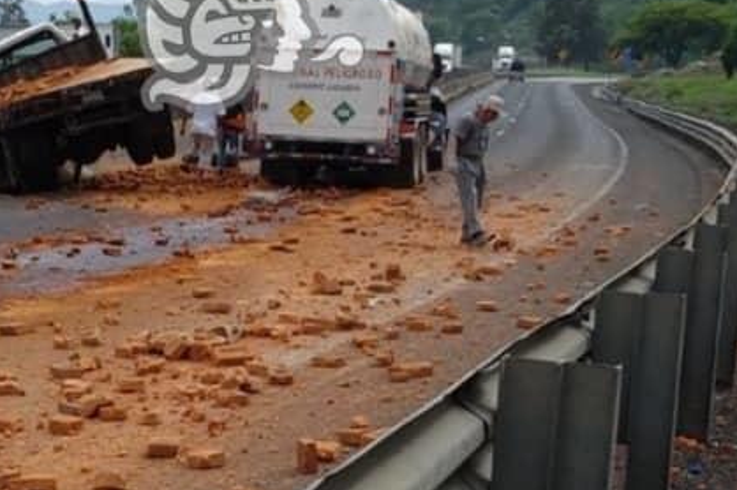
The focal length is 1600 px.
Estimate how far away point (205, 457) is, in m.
7.793
